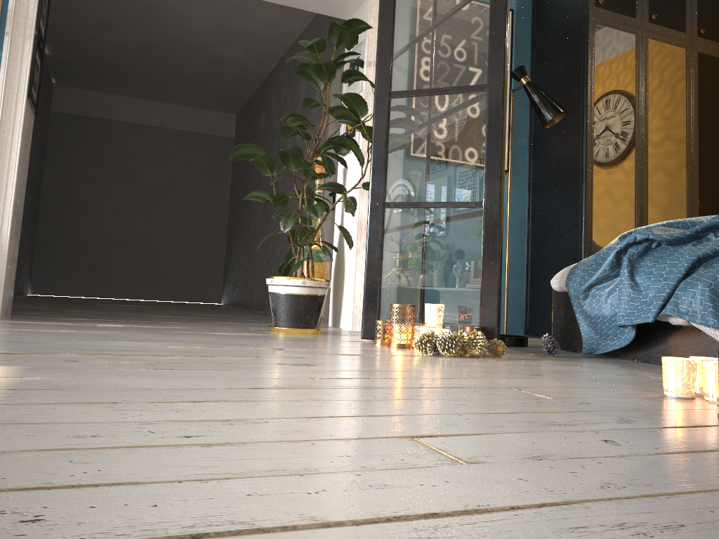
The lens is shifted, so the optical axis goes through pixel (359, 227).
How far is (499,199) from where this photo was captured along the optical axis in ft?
9.20

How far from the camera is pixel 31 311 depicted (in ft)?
13.1

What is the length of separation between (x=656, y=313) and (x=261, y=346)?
1509 millimetres

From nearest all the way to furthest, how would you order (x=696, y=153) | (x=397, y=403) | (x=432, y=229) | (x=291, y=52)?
(x=397, y=403) < (x=432, y=229) < (x=696, y=153) < (x=291, y=52)

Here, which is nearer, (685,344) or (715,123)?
(685,344)

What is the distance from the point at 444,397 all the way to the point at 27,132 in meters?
3.11

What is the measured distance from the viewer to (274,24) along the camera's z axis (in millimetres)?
6509

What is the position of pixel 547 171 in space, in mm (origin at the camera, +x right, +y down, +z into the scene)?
(1327, -392, 4389)

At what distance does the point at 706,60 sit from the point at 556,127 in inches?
50.8

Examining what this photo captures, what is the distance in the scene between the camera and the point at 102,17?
656 cm

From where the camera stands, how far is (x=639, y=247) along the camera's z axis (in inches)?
103

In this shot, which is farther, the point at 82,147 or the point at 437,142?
the point at 82,147

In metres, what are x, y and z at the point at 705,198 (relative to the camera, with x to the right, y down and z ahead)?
(2.46, -0.20, 4.42)

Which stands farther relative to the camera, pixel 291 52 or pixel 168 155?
pixel 168 155

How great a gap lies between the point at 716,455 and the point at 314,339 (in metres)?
2.15

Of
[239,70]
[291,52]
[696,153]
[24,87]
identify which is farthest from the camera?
[239,70]

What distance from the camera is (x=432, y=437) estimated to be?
95 centimetres

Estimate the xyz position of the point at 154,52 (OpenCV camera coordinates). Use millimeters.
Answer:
(-2472, -2096, 7476)

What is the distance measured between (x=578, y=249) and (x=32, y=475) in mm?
3809

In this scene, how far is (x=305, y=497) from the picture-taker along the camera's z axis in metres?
0.62

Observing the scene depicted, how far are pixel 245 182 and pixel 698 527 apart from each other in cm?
838

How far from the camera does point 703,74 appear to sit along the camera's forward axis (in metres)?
4.52

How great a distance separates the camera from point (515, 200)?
4.53 metres
